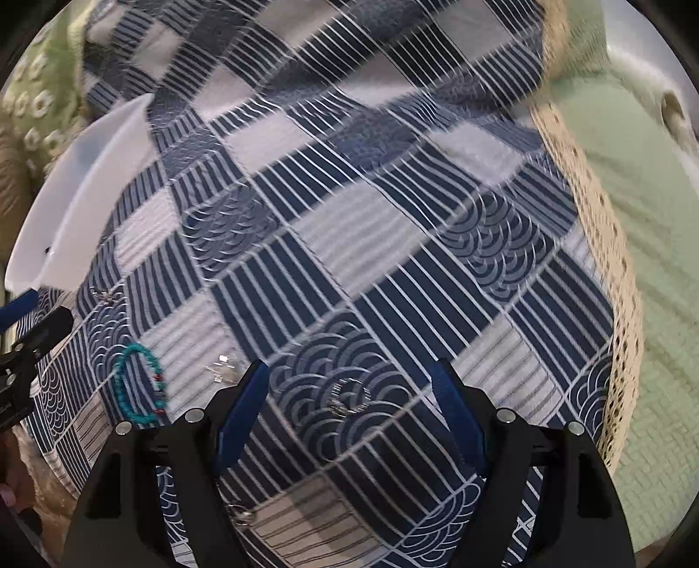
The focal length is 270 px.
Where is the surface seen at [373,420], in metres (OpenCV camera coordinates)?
(0.015, 0.076, 0.144)

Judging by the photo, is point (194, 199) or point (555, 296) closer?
point (555, 296)

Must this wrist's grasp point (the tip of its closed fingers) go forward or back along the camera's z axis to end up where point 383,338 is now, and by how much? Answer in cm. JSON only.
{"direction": "forward", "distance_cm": 3.2}

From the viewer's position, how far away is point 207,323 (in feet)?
0.547

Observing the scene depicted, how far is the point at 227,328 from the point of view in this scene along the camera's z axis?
16.5 centimetres

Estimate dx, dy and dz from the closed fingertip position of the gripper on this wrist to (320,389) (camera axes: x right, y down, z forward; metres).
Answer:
(-0.017, 0.022, 0.022)

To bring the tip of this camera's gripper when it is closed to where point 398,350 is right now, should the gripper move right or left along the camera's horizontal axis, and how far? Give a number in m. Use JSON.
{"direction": "right", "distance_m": 0.030}

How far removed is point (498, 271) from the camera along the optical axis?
0.165 meters

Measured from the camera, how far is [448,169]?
19.7 cm

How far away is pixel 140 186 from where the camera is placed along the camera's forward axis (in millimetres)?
222

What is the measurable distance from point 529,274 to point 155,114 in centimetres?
50.5

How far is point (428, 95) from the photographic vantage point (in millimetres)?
240

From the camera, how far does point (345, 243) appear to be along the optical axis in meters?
0.184

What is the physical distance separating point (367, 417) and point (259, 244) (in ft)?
0.454

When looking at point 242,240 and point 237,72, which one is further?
point 237,72

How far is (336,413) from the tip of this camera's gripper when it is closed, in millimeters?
40

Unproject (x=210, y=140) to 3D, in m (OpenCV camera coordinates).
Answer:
(-0.152, -0.167, 0.237)

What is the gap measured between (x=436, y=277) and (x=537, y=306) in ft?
0.249

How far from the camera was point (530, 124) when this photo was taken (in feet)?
0.687

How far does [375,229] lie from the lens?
187 mm

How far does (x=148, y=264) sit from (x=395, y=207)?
8.28 inches

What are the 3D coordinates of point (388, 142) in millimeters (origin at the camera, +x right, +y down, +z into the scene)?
(37, -135, 216)

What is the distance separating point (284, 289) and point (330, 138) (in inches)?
6.04

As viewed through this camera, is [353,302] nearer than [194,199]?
Yes

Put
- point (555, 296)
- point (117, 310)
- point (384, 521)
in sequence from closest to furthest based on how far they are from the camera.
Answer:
1. point (384, 521)
2. point (555, 296)
3. point (117, 310)

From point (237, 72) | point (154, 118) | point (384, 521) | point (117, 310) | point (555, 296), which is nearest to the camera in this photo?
point (384, 521)

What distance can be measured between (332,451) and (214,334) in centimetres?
10.7
